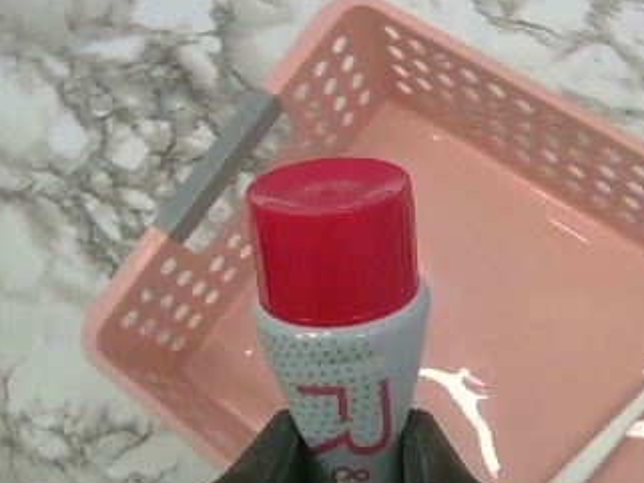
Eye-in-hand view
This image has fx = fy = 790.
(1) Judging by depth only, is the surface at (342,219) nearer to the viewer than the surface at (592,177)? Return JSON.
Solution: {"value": true}
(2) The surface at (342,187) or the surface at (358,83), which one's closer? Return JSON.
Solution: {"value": "surface at (342,187)"}
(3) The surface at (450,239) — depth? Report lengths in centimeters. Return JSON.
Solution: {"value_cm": 41.0}
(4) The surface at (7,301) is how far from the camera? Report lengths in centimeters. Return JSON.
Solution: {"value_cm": 47.1}
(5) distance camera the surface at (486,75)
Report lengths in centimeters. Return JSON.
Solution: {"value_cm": 35.0}
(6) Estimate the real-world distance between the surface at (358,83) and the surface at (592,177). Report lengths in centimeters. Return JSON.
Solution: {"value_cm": 13.0}
